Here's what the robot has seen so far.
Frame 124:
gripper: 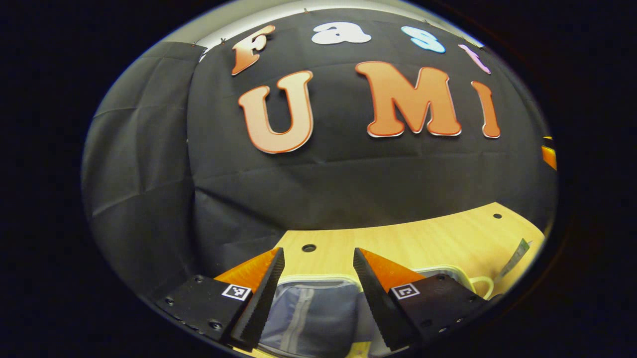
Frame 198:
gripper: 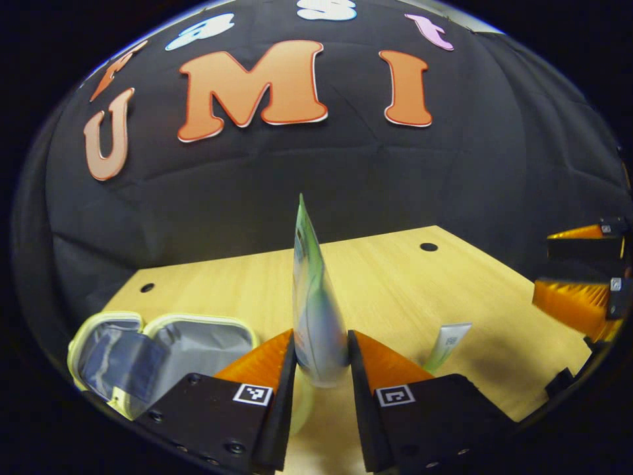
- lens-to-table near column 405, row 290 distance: 402 mm
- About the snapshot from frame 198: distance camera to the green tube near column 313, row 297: 106 mm
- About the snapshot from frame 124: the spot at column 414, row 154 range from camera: 469 mm
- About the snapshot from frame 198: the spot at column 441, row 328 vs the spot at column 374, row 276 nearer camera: the spot at column 441, row 328
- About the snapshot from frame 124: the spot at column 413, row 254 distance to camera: 385 mm
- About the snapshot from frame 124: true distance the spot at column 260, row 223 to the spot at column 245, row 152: 363 mm
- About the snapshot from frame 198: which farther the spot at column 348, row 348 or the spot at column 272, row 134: the spot at column 272, row 134
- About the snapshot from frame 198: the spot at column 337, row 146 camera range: 475 mm
